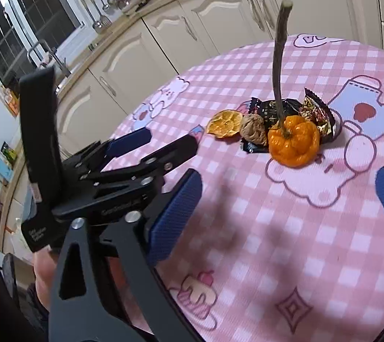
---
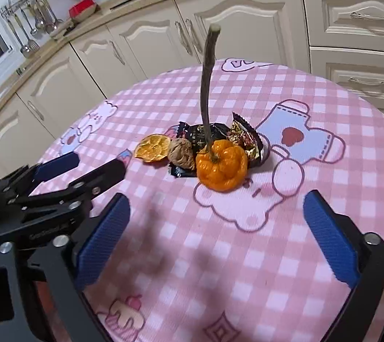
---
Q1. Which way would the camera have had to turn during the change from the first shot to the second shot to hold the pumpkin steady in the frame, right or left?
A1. left

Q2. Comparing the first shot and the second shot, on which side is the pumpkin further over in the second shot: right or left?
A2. left

